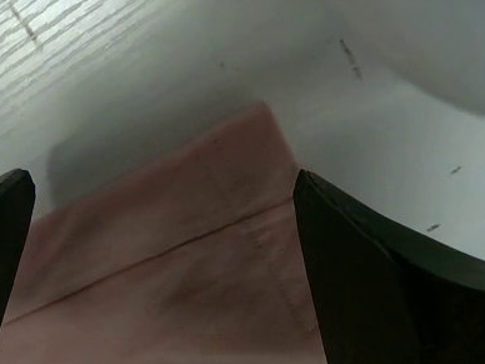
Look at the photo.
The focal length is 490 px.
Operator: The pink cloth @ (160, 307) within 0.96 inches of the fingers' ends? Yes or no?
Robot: No
